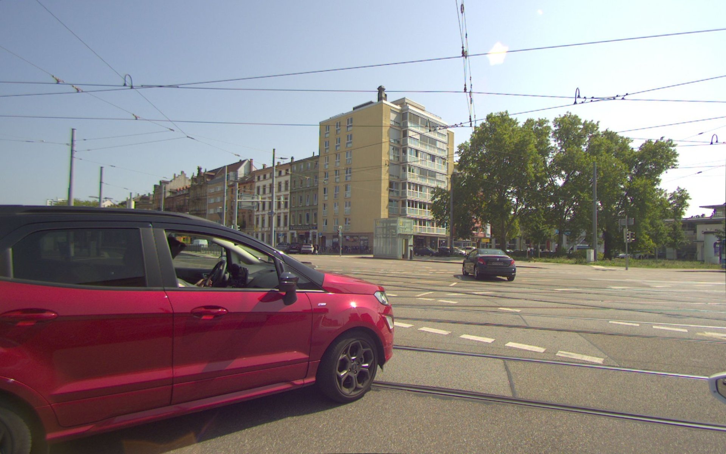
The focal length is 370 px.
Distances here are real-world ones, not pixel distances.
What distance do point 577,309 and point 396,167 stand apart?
52.8 metres

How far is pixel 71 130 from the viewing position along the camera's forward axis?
882 inches

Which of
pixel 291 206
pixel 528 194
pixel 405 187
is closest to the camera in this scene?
pixel 528 194

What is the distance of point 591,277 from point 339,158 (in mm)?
50318

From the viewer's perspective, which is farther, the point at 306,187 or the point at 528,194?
the point at 306,187

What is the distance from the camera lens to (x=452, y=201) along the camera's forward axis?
55127 mm

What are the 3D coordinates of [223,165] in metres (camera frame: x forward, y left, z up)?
(39.08, 14.96, 6.49)

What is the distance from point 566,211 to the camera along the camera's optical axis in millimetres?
59096

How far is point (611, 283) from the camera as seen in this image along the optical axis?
1462 cm

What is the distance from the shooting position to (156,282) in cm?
336

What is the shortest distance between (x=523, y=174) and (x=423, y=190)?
1850 cm

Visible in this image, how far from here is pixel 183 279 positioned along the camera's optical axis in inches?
130

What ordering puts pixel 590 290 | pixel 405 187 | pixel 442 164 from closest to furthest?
pixel 590 290, pixel 405 187, pixel 442 164

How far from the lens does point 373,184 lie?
189 ft

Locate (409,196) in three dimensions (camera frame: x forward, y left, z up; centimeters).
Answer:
(5974, -699, 508)

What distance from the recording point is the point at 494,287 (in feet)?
40.3

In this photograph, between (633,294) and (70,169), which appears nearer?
(633,294)

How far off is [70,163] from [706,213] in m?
88.8

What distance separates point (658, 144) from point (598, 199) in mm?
15771

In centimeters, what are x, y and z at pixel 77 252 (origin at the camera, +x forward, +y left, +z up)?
(249, 193, -15)

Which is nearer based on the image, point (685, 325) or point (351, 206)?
point (685, 325)

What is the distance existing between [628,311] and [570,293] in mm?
3157

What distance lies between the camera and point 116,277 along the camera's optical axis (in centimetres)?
332
